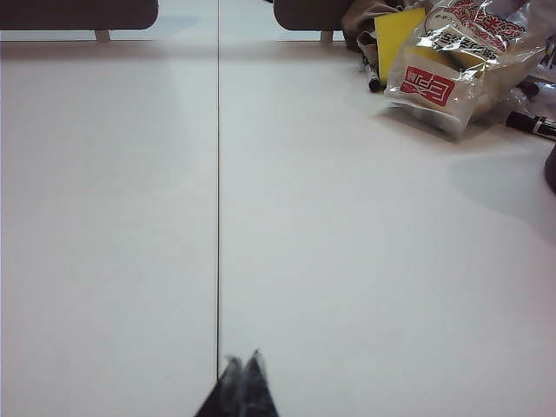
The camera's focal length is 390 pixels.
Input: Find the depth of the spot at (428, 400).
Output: 20.7cm
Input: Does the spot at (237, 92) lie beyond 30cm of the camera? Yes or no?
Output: yes
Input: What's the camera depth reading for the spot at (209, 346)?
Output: 22.8cm
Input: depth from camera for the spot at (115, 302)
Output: 25.1cm
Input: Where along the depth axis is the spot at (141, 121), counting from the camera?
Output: 45.6cm
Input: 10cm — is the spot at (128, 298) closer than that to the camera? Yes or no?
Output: no
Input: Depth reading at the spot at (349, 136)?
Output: 44.4cm
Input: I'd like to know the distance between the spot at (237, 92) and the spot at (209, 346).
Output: 38.8cm
